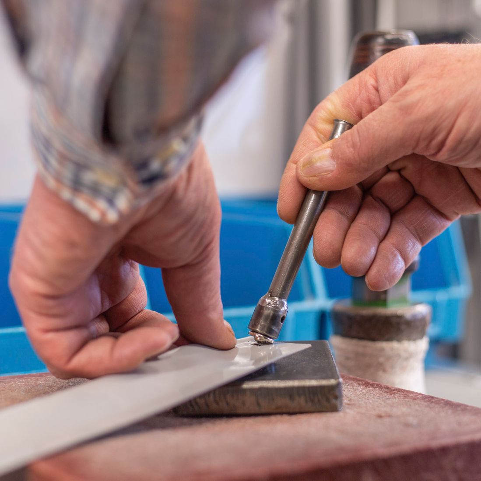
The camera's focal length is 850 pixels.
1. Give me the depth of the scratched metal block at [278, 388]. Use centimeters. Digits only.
38.9
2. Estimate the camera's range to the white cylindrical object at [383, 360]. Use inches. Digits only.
20.2
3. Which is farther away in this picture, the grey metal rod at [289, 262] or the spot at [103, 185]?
grey metal rod at [289, 262]
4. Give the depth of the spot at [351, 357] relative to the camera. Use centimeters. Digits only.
52.7
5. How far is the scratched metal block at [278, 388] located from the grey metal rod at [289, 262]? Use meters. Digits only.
0.090
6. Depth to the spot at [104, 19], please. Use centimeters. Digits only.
31.0
